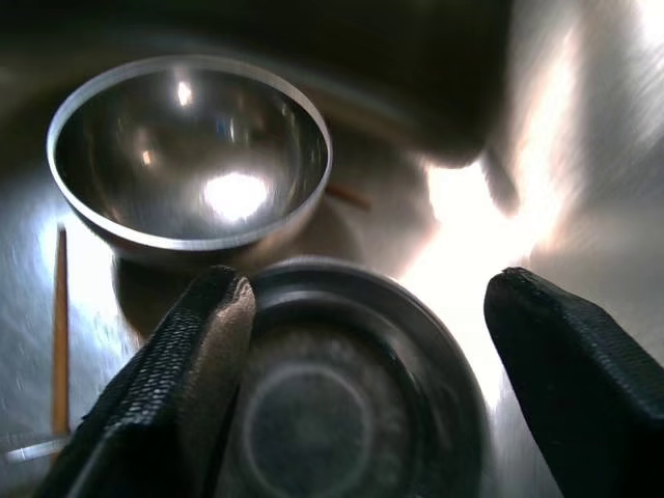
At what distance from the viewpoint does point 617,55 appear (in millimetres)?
198

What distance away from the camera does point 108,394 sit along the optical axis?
0.062 meters

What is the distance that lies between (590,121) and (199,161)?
22.6 centimetres

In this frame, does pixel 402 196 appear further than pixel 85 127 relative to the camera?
Yes

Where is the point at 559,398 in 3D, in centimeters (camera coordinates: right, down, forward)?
(4.0, 2.8, 7.4)

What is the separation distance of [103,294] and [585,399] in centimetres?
23.3

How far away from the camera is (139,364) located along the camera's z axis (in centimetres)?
6.5

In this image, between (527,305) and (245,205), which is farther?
(245,205)

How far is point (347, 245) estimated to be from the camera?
0.281 m

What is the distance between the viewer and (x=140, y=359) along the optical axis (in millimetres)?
66

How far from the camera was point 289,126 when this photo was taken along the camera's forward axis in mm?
268

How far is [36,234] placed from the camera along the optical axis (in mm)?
238

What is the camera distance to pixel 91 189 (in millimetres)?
232

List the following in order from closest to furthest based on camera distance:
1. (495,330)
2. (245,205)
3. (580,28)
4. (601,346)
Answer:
(601,346), (495,330), (580,28), (245,205)

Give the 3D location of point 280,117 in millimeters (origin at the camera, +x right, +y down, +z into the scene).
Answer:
(-33, -80, 268)

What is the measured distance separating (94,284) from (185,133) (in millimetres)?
106

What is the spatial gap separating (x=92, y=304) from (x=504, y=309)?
0.215m

